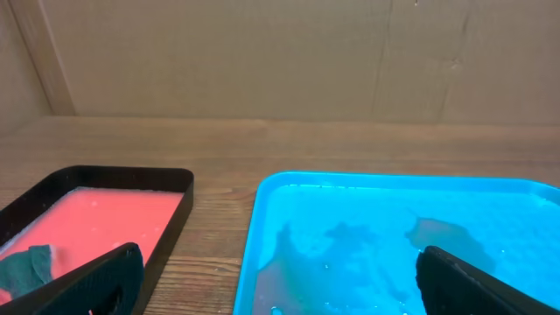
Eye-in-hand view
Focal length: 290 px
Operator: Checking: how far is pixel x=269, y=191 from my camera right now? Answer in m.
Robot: 0.386 meters
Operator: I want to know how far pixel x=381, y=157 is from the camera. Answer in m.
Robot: 0.483 meters
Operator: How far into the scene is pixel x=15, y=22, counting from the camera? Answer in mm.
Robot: 562 millimeters
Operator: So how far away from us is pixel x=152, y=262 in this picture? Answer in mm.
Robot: 254 millimeters
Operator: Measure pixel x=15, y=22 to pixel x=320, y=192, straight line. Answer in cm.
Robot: 68.6 centimeters
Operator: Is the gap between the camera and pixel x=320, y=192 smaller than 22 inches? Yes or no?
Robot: yes
